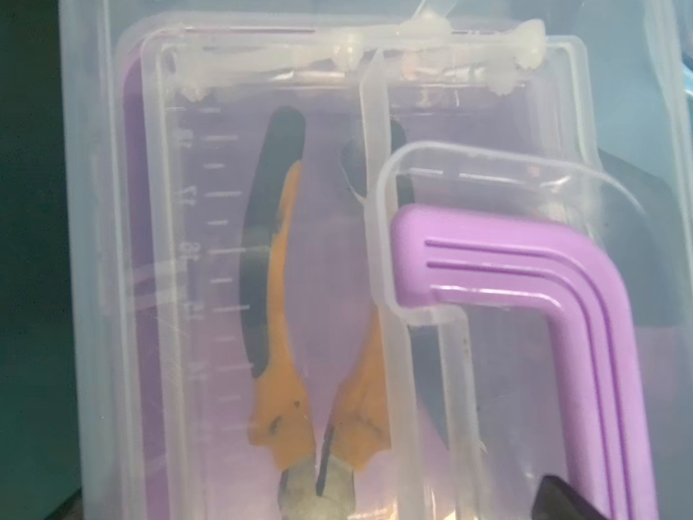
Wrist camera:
1. How far must the end effector move forward until its tips are level with the purple handle located at (576, 321)?
About 5 millimeters.
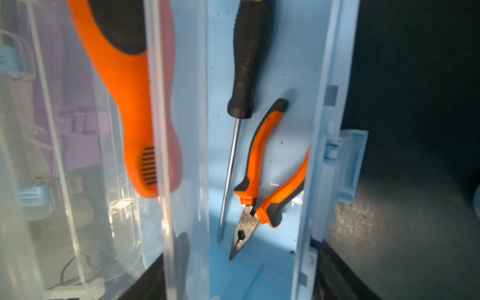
2. How far must the end effector move forward until its tips are level with the black screwdriver located at (244, 64)?
About 90 millimeters.
